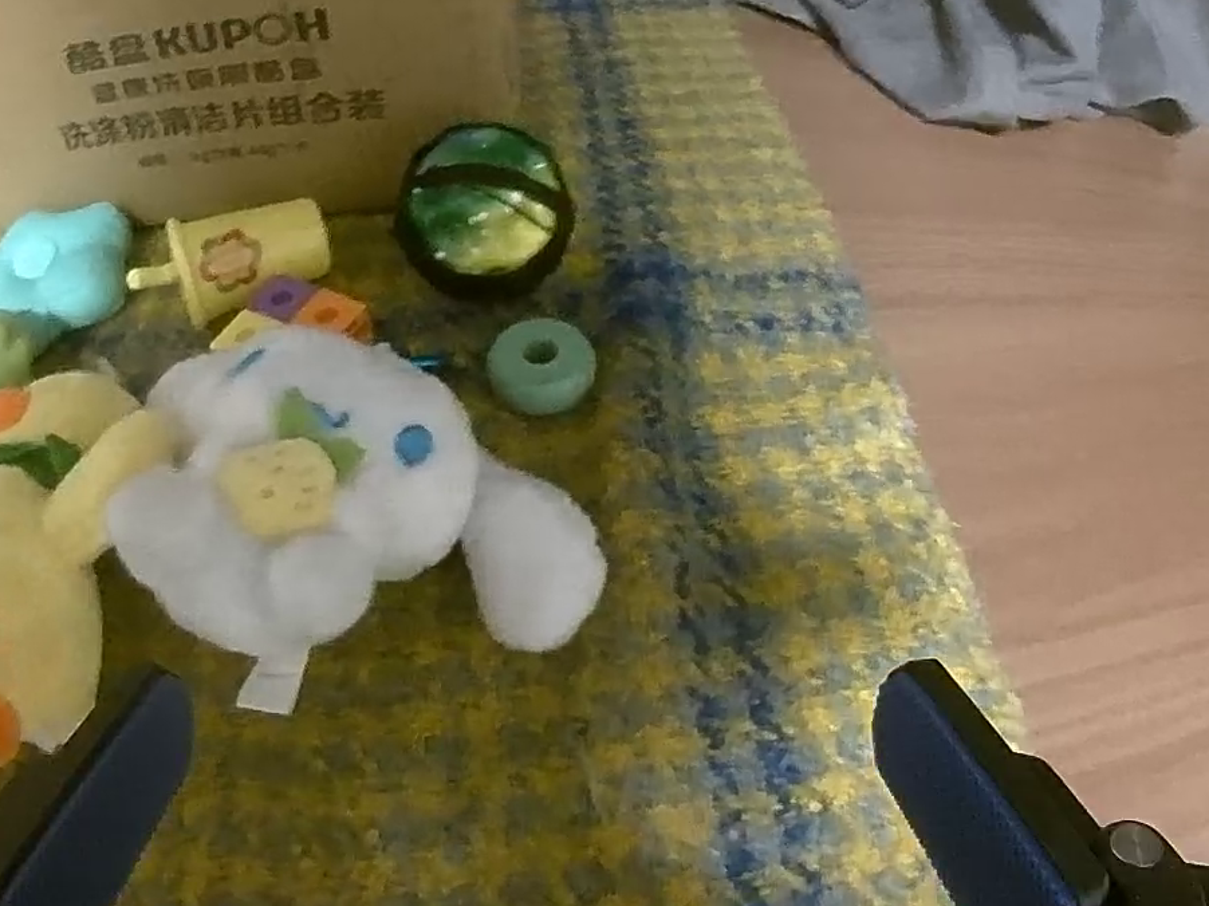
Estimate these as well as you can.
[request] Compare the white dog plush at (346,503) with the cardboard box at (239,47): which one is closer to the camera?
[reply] white dog plush
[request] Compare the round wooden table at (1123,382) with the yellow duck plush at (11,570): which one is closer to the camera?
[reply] yellow duck plush
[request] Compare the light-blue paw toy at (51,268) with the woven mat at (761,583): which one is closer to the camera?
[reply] woven mat
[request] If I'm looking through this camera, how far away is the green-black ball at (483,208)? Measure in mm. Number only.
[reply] 252
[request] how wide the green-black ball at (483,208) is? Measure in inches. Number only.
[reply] 2.3
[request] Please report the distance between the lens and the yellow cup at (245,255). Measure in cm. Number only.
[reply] 26.9
